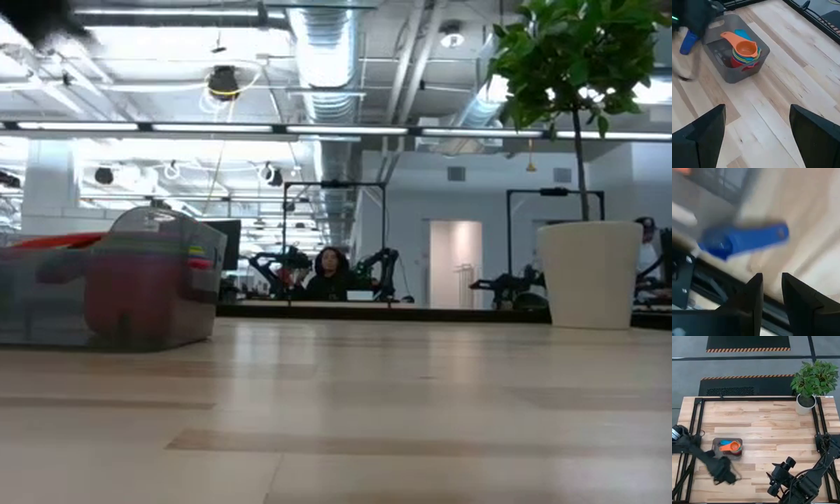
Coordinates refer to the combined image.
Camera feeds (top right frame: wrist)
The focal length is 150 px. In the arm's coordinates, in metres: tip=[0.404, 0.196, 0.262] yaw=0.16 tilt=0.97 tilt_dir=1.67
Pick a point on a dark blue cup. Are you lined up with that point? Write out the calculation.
Dark blue cup: pixel (690, 42)
Spot straight below the gripper: (739, 162)
Offset right in the image ≈ -0.166 m
Offset up in the image ≈ 0.339 m
Image right, in the arm's axes = (cos(yaw), sin(yaw)) = (cos(0.16), sin(0.16)) = (0.987, 0.159)
Image up, in the arm's axes = (-sin(yaw), cos(yaw)) = (-0.159, 0.987)
Move = offset right × image right + offset up × image up = -0.166 × (0.987, 0.159) + 0.339 × (-0.159, 0.987) = (-0.218, 0.308) m
New position = tip + move = (0.404, 0.196) + (-0.218, 0.308) = (0.186, 0.504) m
Length of the move = √((-0.218)² + 0.308²) = 0.377 m
Lined up (within 0.02 m)? 0.377 ≥ 0.02, so no
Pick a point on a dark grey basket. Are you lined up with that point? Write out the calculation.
Dark grey basket: pixel (732, 72)
Spot straight below the gripper: (739, 162)
Offset right in the image ≈ -0.024 m
Offset up in the image ≈ 0.199 m
Image right, in the arm's axes = (cos(yaw), sin(yaw)) = (cos(0.16), sin(0.16)) = (0.987, 0.159)
Image up, in the arm's axes = (-sin(yaw), cos(yaw)) = (-0.159, 0.987)
Move = offset right × image right + offset up × image up = -0.024 × (0.987, 0.159) + 0.199 × (-0.159, 0.987) = (-0.055, 0.193) m
New position = tip + move = (0.404, 0.196) + (-0.055, 0.193) = (0.349, 0.389) m
Length of the move = √((-0.055)² + 0.193²) = 0.201 m
Lined up (within 0.02 m)? 0.201 ≥ 0.02, so no
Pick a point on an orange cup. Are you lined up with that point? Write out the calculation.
Orange cup: pixel (745, 47)
Spot straight below the gripper: (739, 162)
Offset right in the image ≈ 0.007 m
Offset up in the image ≈ 0.293 m
Image right, in the arm's axes = (cos(yaw), sin(yaw)) = (cos(0.16), sin(0.16)) = (0.987, 0.159)
Image up, in the arm's axes = (-sin(yaw), cos(yaw)) = (-0.159, 0.987)
Move = offset right × image right + offset up × image up = 0.007 × (0.987, 0.159) + 0.293 × (-0.159, 0.987) = (-0.040, 0.290) m
New position = tip + move = (0.404, 0.196) + (-0.040, 0.290) = (0.364, 0.486) m
Length of the move = √((-0.040)² + 0.290²) = 0.293 m
Lined up (within 0.02 m)? 0.293 ≥ 0.02, so no
